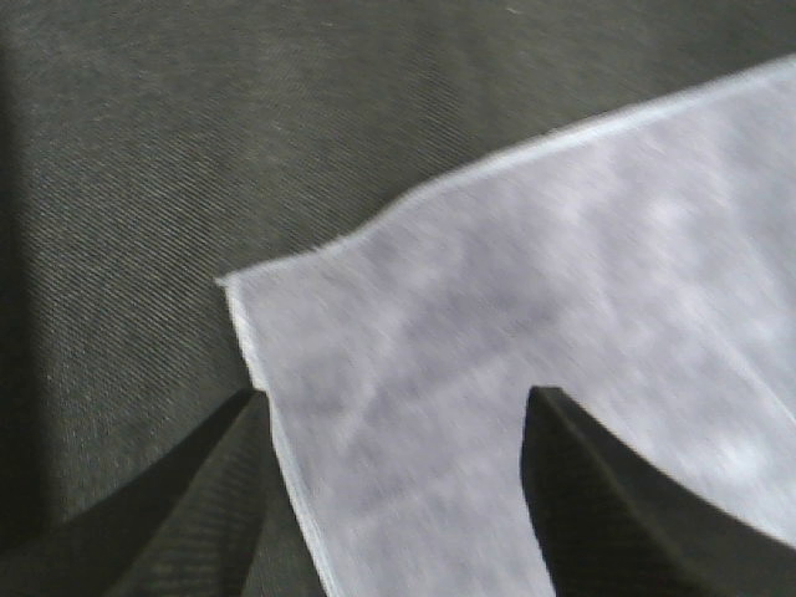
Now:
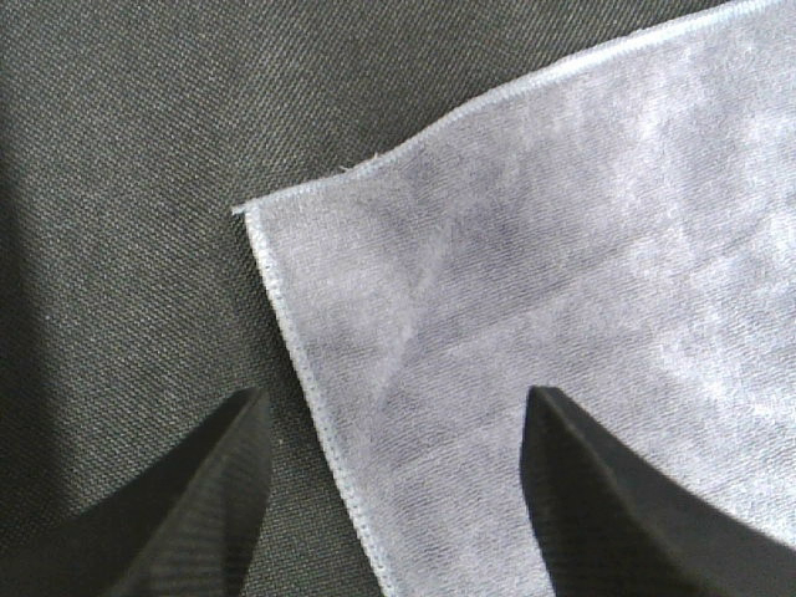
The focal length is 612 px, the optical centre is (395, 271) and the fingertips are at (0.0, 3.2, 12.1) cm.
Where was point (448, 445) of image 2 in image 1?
[406, 498]
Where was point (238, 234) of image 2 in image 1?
[222, 304]
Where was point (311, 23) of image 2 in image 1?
[288, 125]
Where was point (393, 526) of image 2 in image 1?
[355, 577]
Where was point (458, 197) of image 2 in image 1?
[414, 273]
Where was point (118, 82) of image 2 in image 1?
[123, 174]
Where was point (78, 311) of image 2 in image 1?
[77, 372]
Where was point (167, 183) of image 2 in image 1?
[161, 259]
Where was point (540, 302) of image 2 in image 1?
[486, 365]
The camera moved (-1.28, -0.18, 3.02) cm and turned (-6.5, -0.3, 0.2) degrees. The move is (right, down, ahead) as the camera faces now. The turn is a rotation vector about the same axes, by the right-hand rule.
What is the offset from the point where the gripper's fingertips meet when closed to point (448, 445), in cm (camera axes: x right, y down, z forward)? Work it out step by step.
Match in image 1: (406, 498)
Lens distortion: small
With the camera's turn undone = (406, 498) rotated by (6.5, 0.3, -0.2) degrees = (409, 422)
Parallax in x = 409 - 448 = -39 px
Pixels from centre = 409 - 395 = 14 px
Depth = (focal length * move right - pixels from centre * move ahead) / parallax = (612 * (-1.28) - 14 * 3.02) / (-39) = (-783.36 - 42.28) / (-39) = -825.64 / (-39) = 21.2 cm
Right of the camera = (x - centre x) * depth / focal length = (448 - 395) * 21.2 / 612 = 1.8 cm
Down from the camera = (y - centre y) * depth / focal length = (445 - 271) * 21.2 / 612 = 6.0 cm
Offset = (right, down, depth) - fingertips = (1.8, 6.0, 21.2) - (0.0, 3.2, 12.1) = (1.8, 2.8, 9.1) cm
Between the fingers? no
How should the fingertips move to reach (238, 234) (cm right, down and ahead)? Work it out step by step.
Match in image 1: (222, 304)
Lens distortion: small, but there's too little parallax to triangulate reliably
Depth ~ 21.1 cm
Right of the camera = (x - centre x) * depth / focal length = (238 - 395) * 21.1 / 612 = -5.4 cm
Down from the camera = (y - centre y) * depth / focal length = (234 - 271) * 21.1 / 612 = -1.3 cm
Offset = (right, down, depth) - fingertips = (-5.4, -1.3, 21.1) - (0.0, 3.2, 12.1) = (-5.4, -4.5, 9.0) cm
Between the fingers? no
